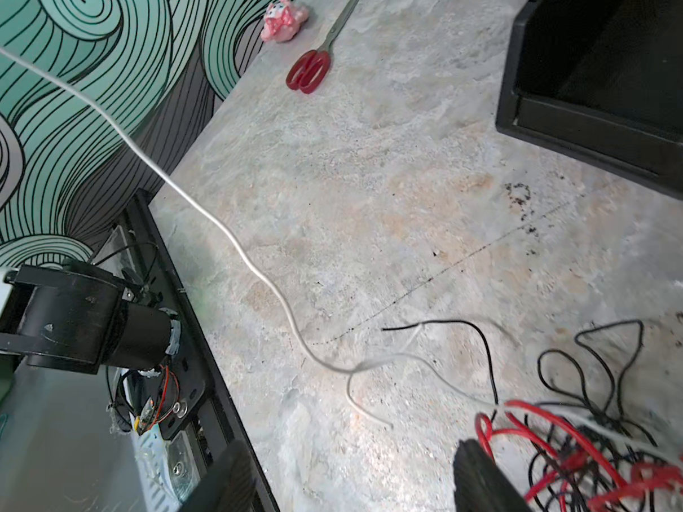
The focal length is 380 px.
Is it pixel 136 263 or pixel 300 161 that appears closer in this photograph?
pixel 300 161

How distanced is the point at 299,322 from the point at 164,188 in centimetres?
37.3

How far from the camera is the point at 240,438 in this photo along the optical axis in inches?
13.34

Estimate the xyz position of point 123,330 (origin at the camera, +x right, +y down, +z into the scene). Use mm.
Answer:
(-212, 68, 379)

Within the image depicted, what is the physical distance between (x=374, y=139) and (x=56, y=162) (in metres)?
0.49

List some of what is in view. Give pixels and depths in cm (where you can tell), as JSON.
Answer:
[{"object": "white cable", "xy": [202, 210]}, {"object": "pink toy", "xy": [283, 24], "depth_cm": 49.8}]

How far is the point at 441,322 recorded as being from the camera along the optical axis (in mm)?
271

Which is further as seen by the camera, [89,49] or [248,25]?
[248,25]

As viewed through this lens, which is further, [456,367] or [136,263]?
[136,263]

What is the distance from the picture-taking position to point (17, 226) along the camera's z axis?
57.9 centimetres

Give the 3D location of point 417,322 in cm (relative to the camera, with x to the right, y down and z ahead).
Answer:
(5.7, 4.6, 28.2)

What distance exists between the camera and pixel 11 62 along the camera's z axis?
48.4 cm

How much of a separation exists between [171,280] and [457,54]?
407mm

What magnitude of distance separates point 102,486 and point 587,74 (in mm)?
579

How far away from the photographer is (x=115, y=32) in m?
0.52

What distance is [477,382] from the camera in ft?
0.80

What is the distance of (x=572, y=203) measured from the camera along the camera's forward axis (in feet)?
0.81

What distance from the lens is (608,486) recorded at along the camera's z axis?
0.19 m
